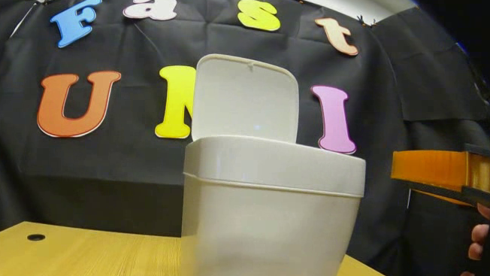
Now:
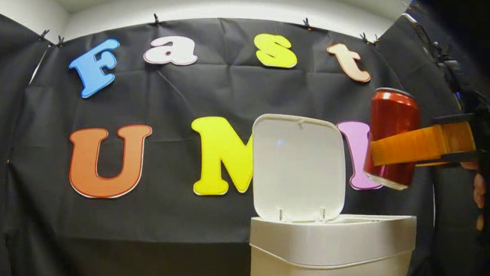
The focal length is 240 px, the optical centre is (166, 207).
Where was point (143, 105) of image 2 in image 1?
[116, 54]
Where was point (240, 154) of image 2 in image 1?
hidden
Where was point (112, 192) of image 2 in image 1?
[75, 132]
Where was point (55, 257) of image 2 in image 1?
[18, 196]
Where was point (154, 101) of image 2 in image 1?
[127, 51]
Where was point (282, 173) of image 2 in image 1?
[224, 108]
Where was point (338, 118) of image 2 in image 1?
[314, 81]
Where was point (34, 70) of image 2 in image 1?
[16, 25]
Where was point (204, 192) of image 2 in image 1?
[165, 134]
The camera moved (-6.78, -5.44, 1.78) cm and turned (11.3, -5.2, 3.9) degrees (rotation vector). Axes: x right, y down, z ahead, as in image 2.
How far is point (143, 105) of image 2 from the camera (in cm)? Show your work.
Match in image 1: (116, 54)
Lens distortion: too large to triangulate
Depth by eye ~ 78.3 cm
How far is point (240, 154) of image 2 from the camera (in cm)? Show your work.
Match in image 1: hidden, so can't triangulate
Depth by eye ~ 73.0 cm
